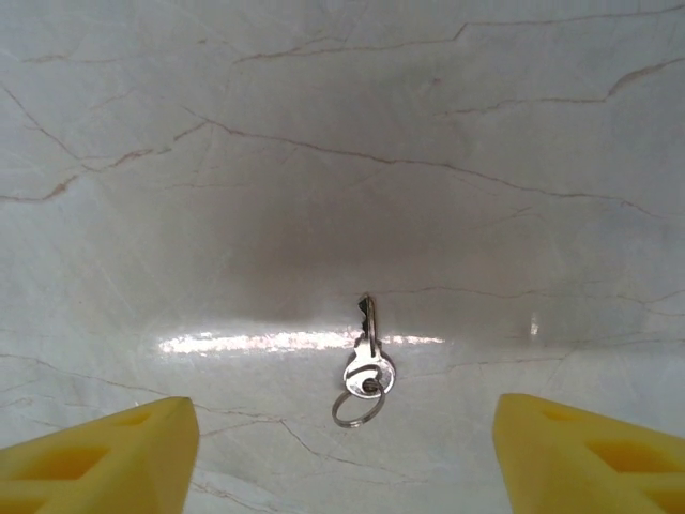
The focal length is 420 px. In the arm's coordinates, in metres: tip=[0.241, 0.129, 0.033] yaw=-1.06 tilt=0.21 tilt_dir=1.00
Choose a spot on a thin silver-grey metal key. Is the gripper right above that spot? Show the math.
Thin silver-grey metal key: pixel (369, 347)
Where the gripper would land: (352, 361)
Gap right in the picture ≈ 0.005 m
Gap up in the picture ≈ 0.004 m
Picture right, in the arm's axes = (cos(yaw), sin(yaw)) = (cos(-1.06), sin(-1.06)) = (0.489, -0.872)
Picture up, in the arm's axes = (-sin(yaw), cos(yaw)) = (0.872, 0.489)
Move = gap right · picture right + gap up · picture up = 0.005 · (0.489, -0.872) + 0.004 · (0.872, 0.489) = (0.006, -0.002) m
Goal = tip + move = (0.241, 0.129) + (0.006, -0.002) = (0.247, 0.127) m
Distance to move = √(0.006² + (-0.002)²) = 0.006 m
Lined up (within 0.02 m)? 0.006 < 0.02, so yes
